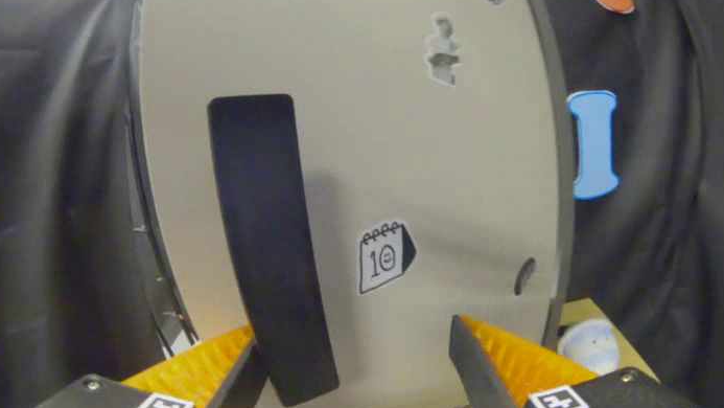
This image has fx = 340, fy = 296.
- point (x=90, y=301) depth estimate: 68.8 centimeters.
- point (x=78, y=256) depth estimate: 67.1 centimeters.
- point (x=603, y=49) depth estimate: 65.8 centimeters.
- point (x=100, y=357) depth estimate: 68.8 centimeters.
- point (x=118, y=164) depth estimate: 78.8 centimeters.
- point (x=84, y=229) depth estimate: 69.2 centimeters.
